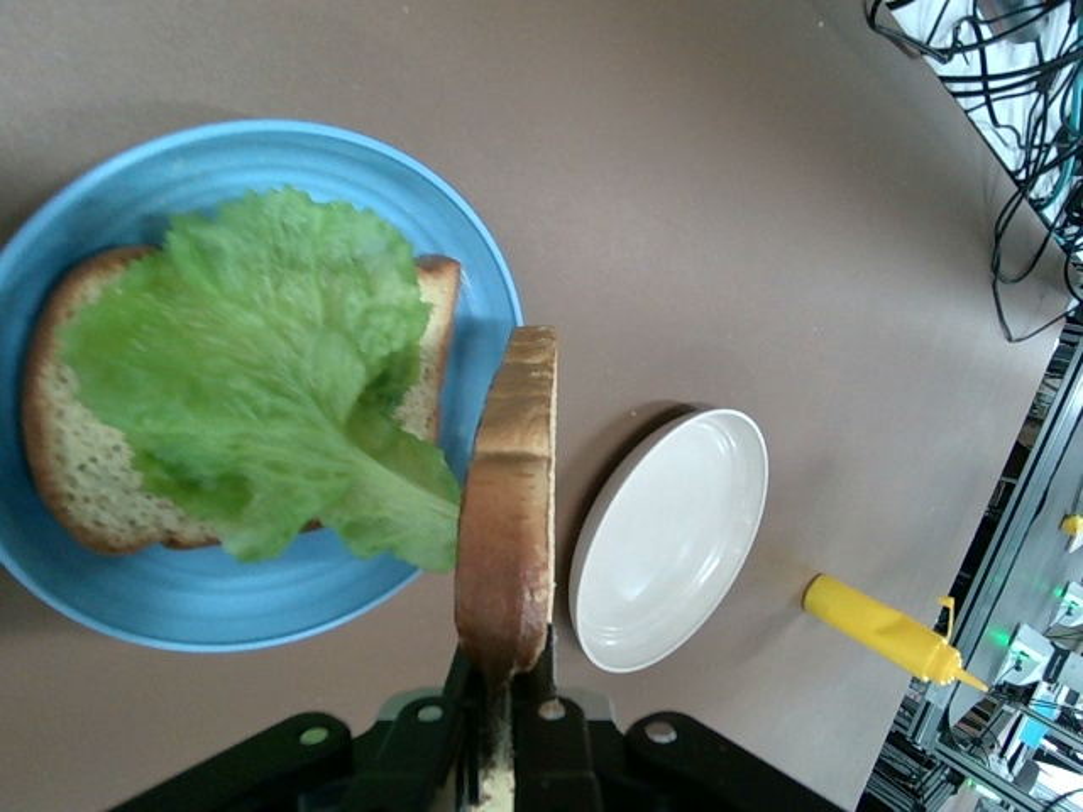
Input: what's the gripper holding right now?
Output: a slice of bread
Input: I'm curious how wide the lettuce leaf at pixel (271, 408) is. Give it in millimetres. Just the number.
Output: 111
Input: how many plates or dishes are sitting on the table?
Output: there are two on the table.
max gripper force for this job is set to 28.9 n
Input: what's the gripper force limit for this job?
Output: the gripper force limit is 28.9 n.
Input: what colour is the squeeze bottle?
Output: yellow
Input: What's the camera's distance to the lettuce leaf at pixel (271, 408)? Give it in millimetres. Just the number.
Output: 215
